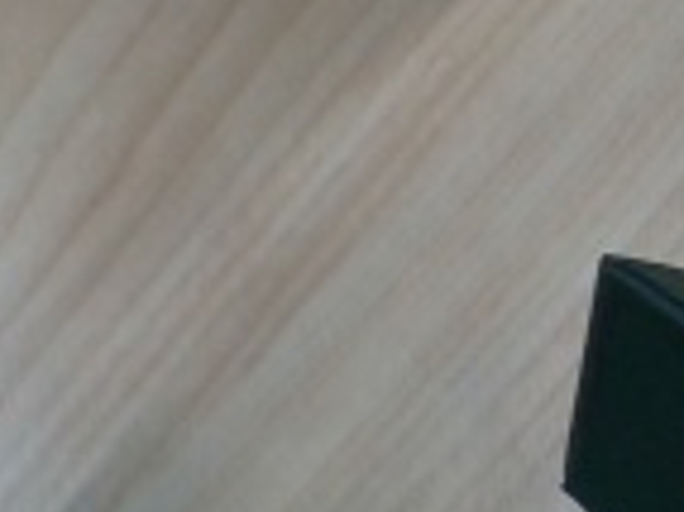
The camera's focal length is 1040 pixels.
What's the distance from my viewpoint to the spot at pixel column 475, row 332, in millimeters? 145 mm.
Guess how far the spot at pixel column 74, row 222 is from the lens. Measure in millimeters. 145 mm.
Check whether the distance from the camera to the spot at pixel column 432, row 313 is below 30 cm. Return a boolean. True
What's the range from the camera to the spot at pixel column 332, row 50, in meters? 0.166 m.
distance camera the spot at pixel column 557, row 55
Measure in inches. 6.7 in.
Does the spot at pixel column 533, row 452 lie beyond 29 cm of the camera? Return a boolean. False
